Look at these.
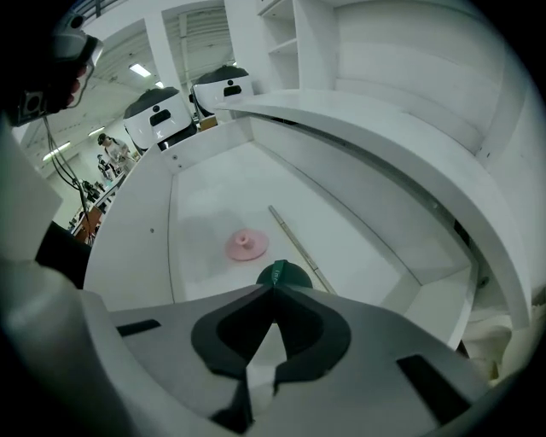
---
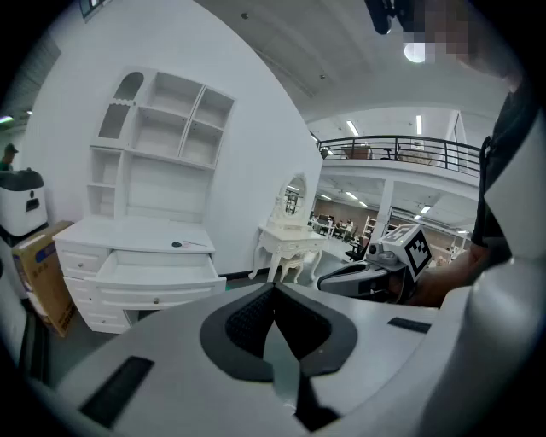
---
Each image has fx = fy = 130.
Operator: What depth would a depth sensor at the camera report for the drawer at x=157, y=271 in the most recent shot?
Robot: ~21.0 in
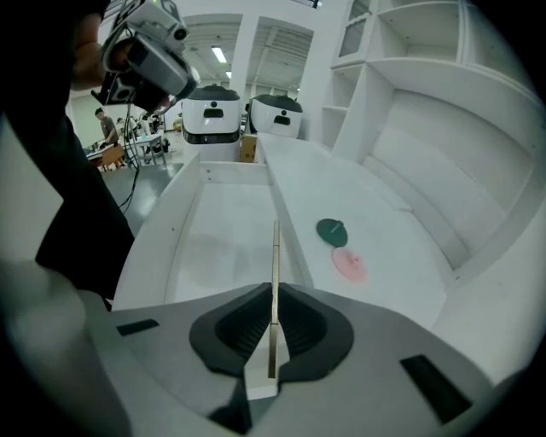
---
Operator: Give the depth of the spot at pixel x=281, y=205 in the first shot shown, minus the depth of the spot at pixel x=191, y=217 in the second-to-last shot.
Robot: -36.1 in
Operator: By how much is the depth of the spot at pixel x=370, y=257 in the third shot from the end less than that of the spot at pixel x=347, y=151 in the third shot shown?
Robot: 17.6 in
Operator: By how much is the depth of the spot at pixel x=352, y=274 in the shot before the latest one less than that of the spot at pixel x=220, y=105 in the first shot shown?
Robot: 8.9 in
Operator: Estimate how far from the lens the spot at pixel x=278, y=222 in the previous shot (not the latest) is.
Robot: ~66.2 in
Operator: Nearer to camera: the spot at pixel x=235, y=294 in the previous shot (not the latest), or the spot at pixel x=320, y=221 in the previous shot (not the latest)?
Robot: the spot at pixel x=235, y=294 in the previous shot (not the latest)
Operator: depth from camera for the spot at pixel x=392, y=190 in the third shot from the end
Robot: ~4.2 in
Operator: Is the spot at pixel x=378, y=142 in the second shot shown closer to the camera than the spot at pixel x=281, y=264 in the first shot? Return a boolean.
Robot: false
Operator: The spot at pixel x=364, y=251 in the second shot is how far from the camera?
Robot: ~117.0 in
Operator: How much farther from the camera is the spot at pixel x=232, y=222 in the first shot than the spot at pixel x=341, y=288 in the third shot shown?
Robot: 2.3 in
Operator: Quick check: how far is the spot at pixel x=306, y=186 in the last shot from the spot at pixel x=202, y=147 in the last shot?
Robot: ~46.5 in
